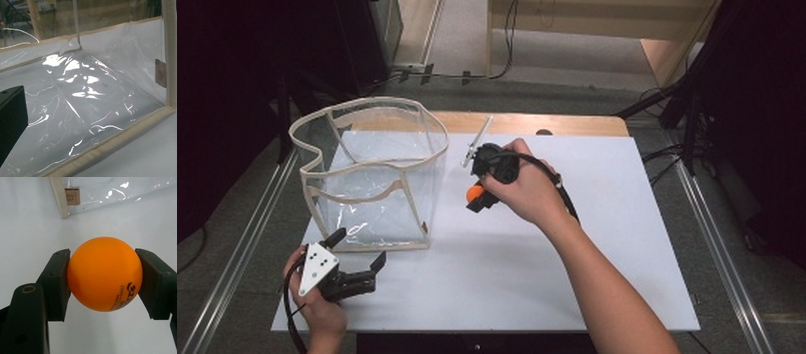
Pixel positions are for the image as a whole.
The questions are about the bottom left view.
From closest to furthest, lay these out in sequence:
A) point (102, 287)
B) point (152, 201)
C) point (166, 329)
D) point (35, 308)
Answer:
point (35, 308) → point (102, 287) → point (166, 329) → point (152, 201)

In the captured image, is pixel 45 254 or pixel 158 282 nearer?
pixel 158 282

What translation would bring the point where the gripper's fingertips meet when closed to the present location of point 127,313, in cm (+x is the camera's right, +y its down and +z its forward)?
(4.3, 6.0, 10.8)

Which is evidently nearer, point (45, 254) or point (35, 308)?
point (35, 308)

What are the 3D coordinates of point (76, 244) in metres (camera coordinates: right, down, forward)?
(-0.018, -0.031, 0.239)

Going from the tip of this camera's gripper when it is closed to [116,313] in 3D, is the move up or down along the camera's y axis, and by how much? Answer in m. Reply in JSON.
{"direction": "down", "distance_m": 0.061}

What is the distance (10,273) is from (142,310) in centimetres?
20.1

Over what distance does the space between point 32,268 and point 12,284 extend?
0.126 feet

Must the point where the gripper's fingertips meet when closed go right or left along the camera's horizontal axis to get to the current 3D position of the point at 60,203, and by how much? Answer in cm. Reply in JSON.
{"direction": "left", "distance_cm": 4.6}

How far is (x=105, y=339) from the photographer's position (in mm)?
220

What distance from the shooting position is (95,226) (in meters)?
0.239

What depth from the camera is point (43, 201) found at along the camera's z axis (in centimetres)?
25.3

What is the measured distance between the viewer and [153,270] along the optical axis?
0.081m

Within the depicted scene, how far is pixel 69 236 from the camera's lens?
24.2 cm

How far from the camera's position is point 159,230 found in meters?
0.228

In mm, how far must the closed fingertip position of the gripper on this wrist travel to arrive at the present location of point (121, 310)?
128

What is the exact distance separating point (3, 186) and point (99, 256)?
0.262m

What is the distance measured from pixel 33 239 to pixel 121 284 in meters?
0.200

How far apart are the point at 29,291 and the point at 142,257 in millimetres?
65

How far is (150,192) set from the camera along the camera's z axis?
235 mm

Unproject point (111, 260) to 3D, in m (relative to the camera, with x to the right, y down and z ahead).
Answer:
(0.012, -0.003, 0.084)

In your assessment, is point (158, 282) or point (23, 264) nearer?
point (158, 282)

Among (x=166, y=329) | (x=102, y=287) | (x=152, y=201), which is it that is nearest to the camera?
(x=102, y=287)

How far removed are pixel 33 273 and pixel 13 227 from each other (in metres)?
0.081

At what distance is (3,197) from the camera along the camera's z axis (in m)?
0.262

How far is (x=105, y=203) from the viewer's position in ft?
0.793

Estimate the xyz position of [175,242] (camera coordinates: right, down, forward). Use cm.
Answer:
(12.4, -3.2, 22.4)
